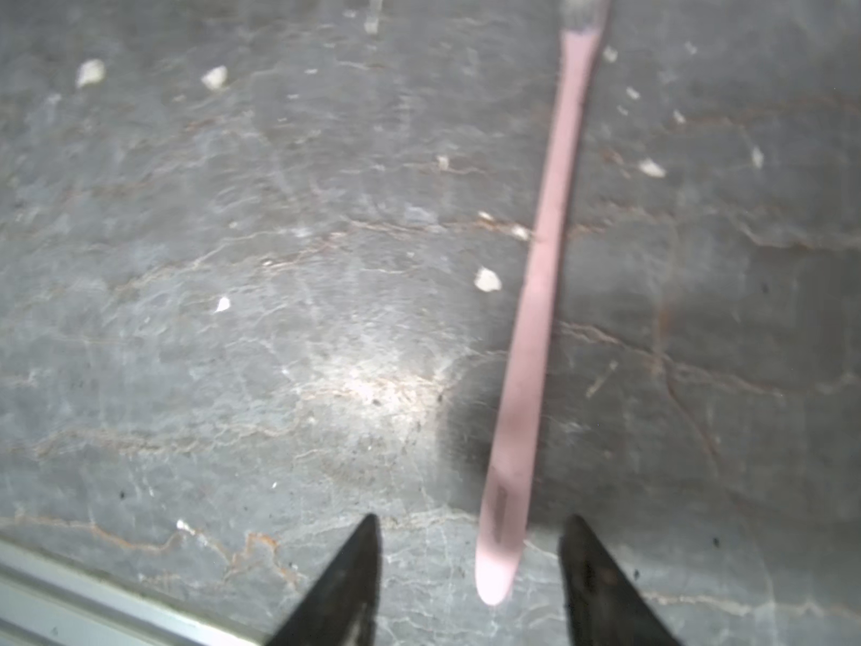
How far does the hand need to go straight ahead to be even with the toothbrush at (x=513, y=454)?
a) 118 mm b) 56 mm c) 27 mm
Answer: c) 27 mm
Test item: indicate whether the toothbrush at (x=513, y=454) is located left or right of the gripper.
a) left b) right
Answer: b) right
